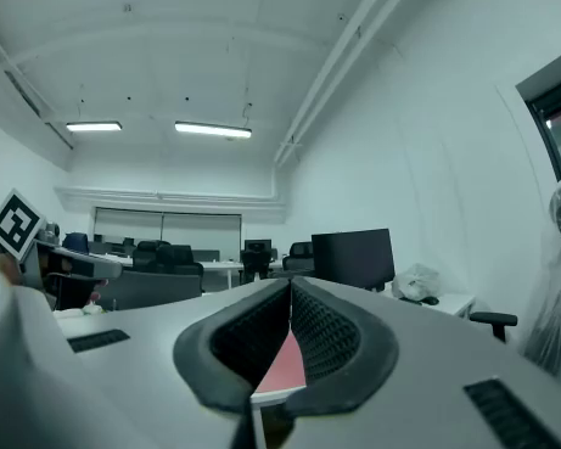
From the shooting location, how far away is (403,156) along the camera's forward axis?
1211mm

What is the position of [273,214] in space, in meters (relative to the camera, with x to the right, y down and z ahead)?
(-0.169, -0.219, 4.210)

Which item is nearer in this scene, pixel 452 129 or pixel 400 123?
pixel 452 129

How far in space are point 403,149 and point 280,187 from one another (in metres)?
3.143

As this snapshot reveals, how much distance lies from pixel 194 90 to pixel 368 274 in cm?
320.5

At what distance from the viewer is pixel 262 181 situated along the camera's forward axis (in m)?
4.091

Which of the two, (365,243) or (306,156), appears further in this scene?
(306,156)

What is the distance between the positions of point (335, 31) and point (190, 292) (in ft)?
8.937

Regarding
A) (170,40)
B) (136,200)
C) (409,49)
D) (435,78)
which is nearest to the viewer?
(435,78)

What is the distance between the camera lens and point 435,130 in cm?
90.1

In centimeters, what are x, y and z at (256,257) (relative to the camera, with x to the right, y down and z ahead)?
(-41.1, 55.9, 315.2)

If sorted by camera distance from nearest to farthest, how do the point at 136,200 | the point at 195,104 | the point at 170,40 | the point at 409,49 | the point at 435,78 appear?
the point at 435,78 → the point at 409,49 → the point at 170,40 → the point at 195,104 → the point at 136,200

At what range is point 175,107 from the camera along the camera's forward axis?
2.545 meters

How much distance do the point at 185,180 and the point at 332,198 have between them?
3.097m

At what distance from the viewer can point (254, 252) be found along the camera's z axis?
10.299ft

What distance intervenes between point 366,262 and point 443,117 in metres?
1.105

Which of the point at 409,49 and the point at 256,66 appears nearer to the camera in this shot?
the point at 409,49

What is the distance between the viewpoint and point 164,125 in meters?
2.866

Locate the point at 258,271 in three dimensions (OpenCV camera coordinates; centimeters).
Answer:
(-37.5, 81.6, 318.7)

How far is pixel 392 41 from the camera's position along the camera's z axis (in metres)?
0.990

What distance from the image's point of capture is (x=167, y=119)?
2713 millimetres

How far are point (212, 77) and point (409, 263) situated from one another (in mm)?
3175

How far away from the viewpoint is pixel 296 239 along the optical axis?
364.5cm
